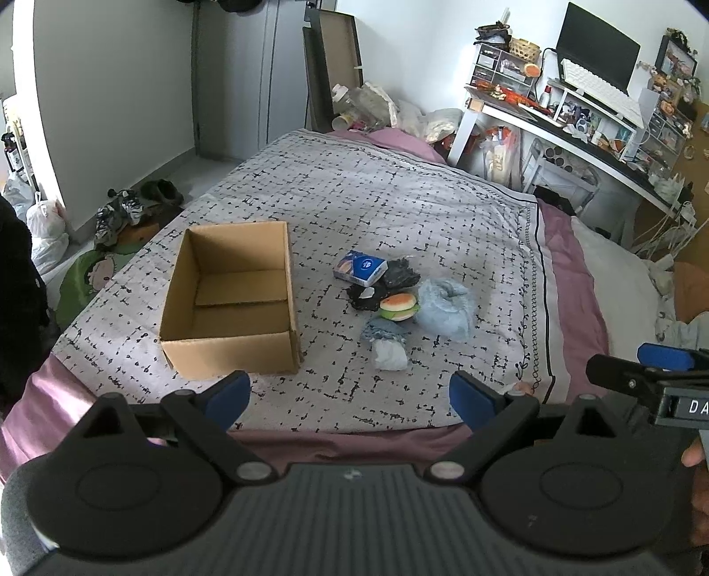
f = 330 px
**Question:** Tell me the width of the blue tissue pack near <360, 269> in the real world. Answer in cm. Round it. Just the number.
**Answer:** 7

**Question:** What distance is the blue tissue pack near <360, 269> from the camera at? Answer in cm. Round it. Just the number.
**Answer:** 49

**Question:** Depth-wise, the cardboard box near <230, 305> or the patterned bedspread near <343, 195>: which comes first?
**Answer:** cardboard box

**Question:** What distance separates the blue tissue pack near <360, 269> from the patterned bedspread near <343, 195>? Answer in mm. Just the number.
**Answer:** 265

